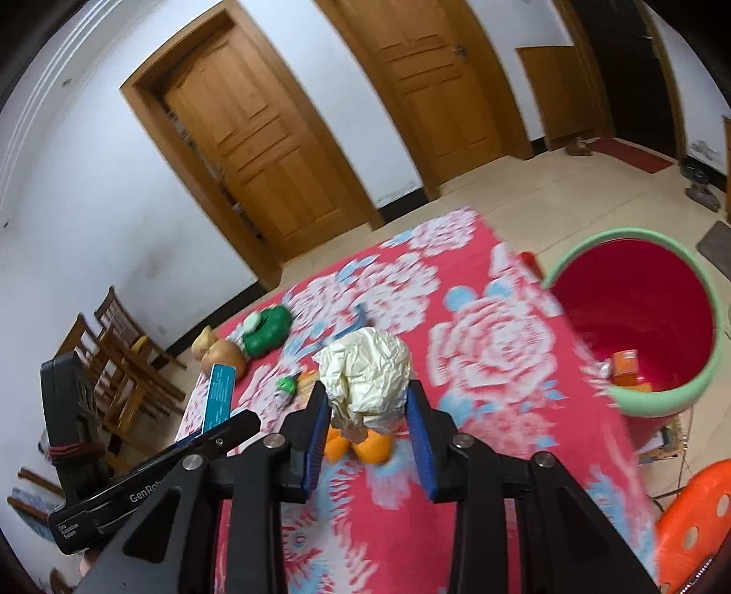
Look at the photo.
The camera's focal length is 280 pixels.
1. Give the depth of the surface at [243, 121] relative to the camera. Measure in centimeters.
Approx. 146.1 cm.
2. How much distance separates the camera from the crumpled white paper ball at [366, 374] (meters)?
Approx. 0.118 m.
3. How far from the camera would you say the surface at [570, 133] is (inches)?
Approx. 57.7 in.
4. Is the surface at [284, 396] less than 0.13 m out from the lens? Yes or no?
No.
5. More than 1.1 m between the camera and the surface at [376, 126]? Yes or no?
Yes.
